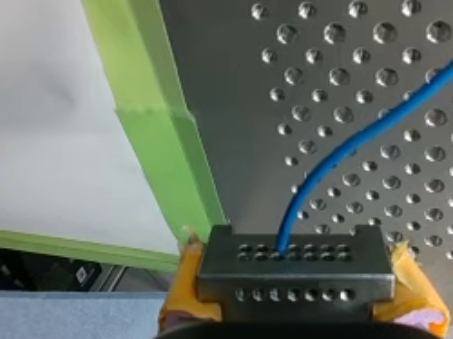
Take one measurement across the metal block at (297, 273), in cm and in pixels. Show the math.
Physical size ≈ 3.9 cm
Opposite edges: (200, 273), (392, 273)
Size in pixels = 392 - 200 = 192 px
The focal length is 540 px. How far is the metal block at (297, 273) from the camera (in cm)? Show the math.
Depth = focal length × physical size / size in pixels = 540 × 3.9 / 192 = 11.0 cm
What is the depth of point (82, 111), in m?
0.300
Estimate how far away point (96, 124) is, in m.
0.304
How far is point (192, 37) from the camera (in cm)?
24.3
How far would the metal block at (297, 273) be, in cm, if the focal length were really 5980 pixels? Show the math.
Depth = focal length × physical size / size in pixels = 5980 × 3.9 / 192 = 121.5 cm
